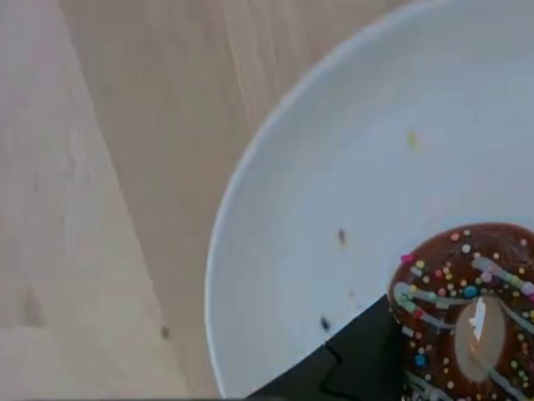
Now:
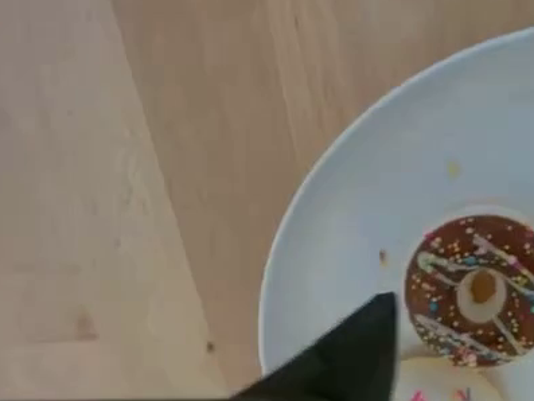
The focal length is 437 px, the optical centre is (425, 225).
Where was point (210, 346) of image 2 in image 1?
[165, 332]
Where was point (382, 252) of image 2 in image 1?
[341, 231]
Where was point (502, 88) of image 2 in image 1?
[464, 48]
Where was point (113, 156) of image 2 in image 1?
[53, 128]
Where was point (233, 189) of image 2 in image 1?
[182, 163]
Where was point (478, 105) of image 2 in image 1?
[438, 68]
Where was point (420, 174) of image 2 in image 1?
[378, 146]
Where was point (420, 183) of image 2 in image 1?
[379, 156]
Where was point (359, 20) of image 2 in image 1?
out of view
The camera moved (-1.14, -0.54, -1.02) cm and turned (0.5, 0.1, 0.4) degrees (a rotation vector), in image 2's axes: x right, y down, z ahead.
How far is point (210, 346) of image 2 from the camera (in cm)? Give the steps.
In image 1: (165, 332)
Lens distortion: small
With the camera's turn undone = (165, 332) rotated by (-0.5, -0.1, -0.4) degrees = (164, 338)
Parallax in x = 164 - 210 = -46 px
Pixels from centre = 164 - 425 = -261 px
Depth = (focal length * move right - pixels from centre * move ahead) / parallax = (437 * (-1.14) - (-261) * (-1.02)) / (-46) = (-498.18 - 266.22) / (-46) = -764.4 / (-46) = 16.6 cm
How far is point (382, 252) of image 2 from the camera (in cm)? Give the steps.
In image 1: (341, 231)
Lens distortion: small
With the camera's turn undone = (341, 231) rotated by (-0.5, -0.1, -0.4) degrees = (340, 235)
Parallax in x = 340 - 382 = -42 px
Pixels from centre = 340 - 425 = -85 px
Depth = (focal length * move right - pixels from centre * move ahead) / parallax = (437 * (-1.14) - (-85) * (-1.02)) / (-42) = (-498.18 - 86.7) / (-42) = -584.88 / (-42) = 13.9 cm
